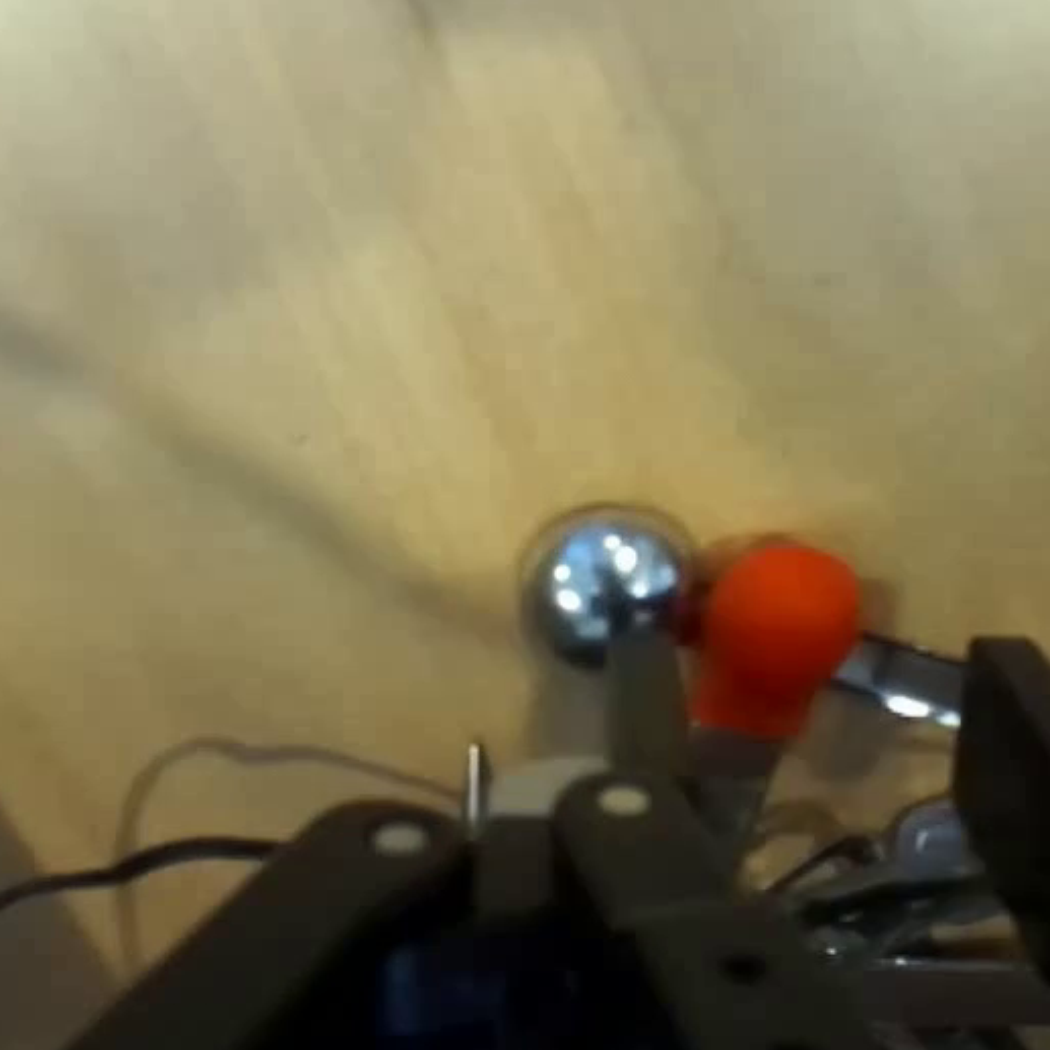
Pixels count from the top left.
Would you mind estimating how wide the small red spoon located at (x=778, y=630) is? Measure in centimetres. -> I'd put it at 1.7 centimetres.
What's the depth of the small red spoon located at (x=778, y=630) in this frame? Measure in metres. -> The depth is 0.177 metres.
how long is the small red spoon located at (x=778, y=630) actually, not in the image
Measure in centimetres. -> Around 2.5 centimetres, longest side.
